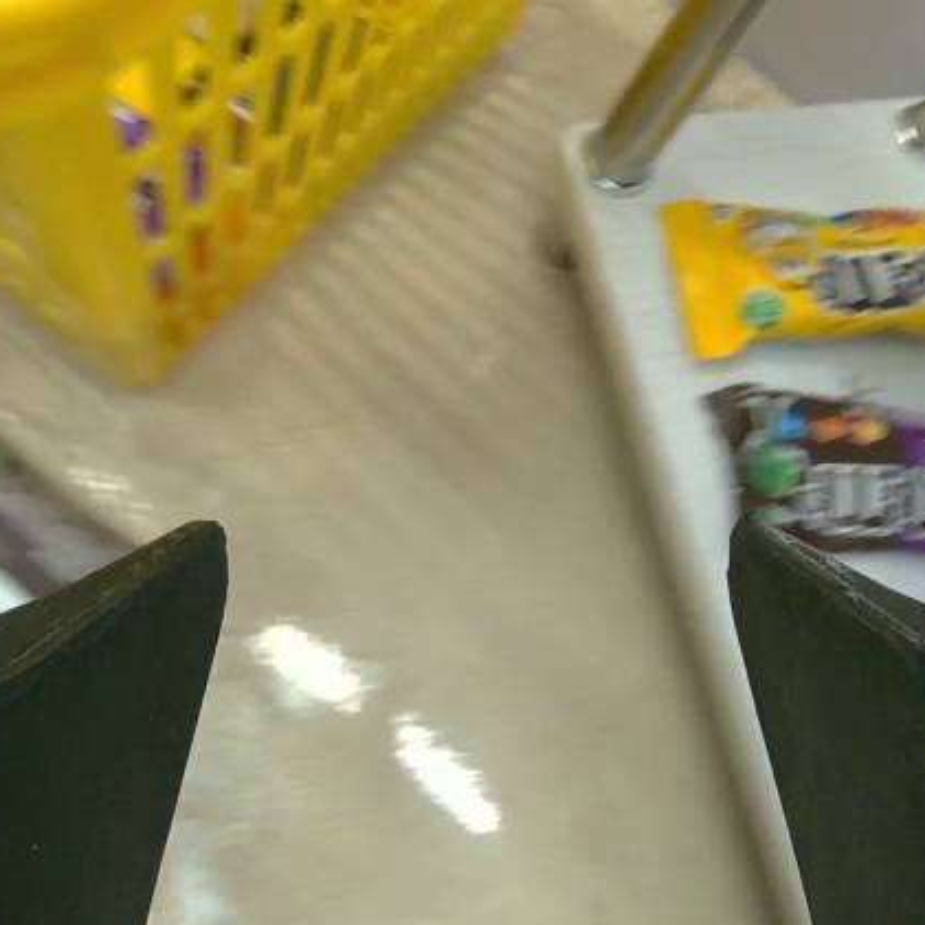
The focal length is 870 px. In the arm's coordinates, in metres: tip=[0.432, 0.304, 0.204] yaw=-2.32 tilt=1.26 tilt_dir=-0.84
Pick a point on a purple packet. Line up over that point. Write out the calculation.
Purple packet: at (888, 480)
Spot straight below the gripper: (339, 659)
Gap right in the image: about 0.177 m
Gap up in the image: about 0.058 m
Image right, in the arm's axes = (cos(yaw), sin(yaw)) = (cos(-2.32), sin(-2.32)) = (-0.681, -0.732)
Image up, in the arm's axes = (-sin(yaw), cos(yaw)) = (0.732, -0.681)
Move = gap right * image right + gap up * image up = 0.177 * (-0.681, -0.732) + 0.058 * (0.732, -0.681) = (-0.078, -0.169) m
Target = tip + move = (0.432, 0.304) + (-0.078, -0.169) = (0.354, 0.135) m
Length of the move = sqrt((-0.078)^2 + (-0.169)^2) = 0.186 m
Lined up already (within 0.02 m)? 0.186 >= 0.02, so no
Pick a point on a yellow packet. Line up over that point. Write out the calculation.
Yellow packet: at (842, 280)
Spot straight below the gripper: (339, 659)
Gap right in the image: about 0.165 m
Gap up in the image: about 0.132 m
Image right, in the arm's axes = (cos(yaw), sin(yaw)) = (cos(-2.32), sin(-2.32)) = (-0.681, -0.732)
Image up, in the arm's axes = (-sin(yaw), cos(yaw)) = (0.732, -0.681)
Move = gap right * image right + gap up * image up = 0.165 * (-0.681, -0.732) + 0.132 * (0.732, -0.681) = (-0.016, -0.211) m
Target = tip + move = (0.432, 0.304) + (-0.016, -0.211) = (0.416, 0.093) m
Length of the move = sqrt((-0.016)^2 + (-0.211)^2) = 0.212 m
Lined up already (within 0.02 m)? 0.212 >= 0.02, so no
